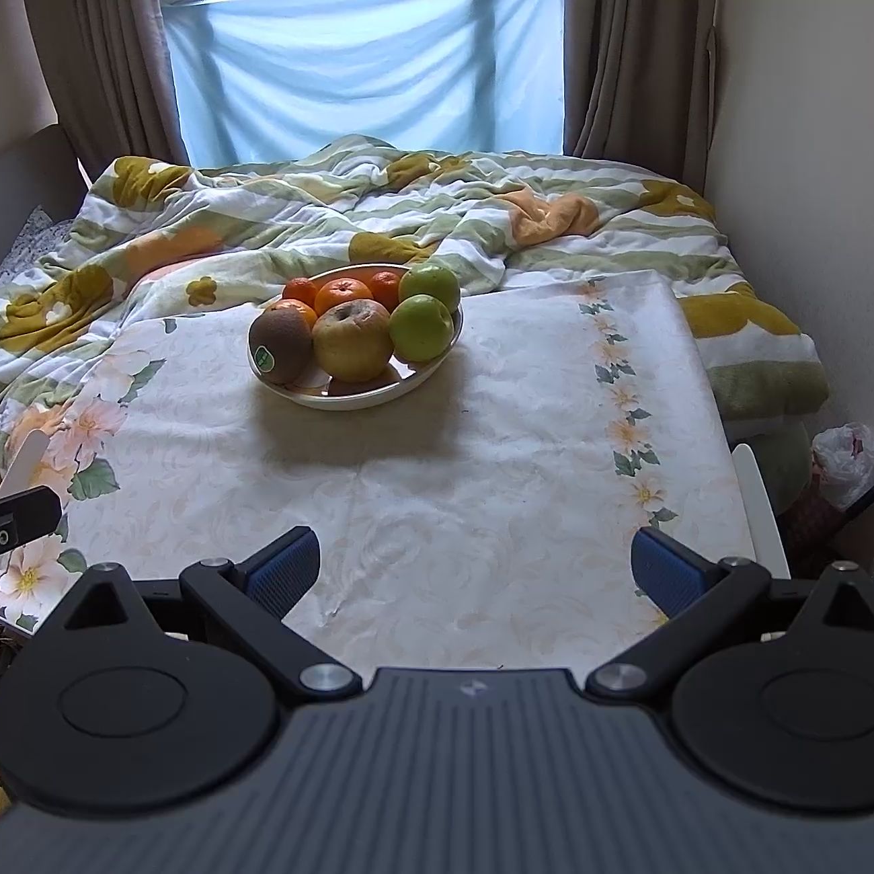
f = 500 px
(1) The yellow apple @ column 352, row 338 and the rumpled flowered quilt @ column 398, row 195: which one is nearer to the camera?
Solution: The yellow apple.
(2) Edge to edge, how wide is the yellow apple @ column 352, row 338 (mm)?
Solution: Roughly 63 mm.
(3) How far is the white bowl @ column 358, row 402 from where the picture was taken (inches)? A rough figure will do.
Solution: Roughly 15 in.
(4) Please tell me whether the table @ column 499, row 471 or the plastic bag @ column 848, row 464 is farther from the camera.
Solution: The plastic bag.
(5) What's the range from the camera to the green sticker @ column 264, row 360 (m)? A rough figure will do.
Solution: Roughly 0.37 m.
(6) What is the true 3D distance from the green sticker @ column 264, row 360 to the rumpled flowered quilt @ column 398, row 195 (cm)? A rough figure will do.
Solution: Roughly 89 cm.
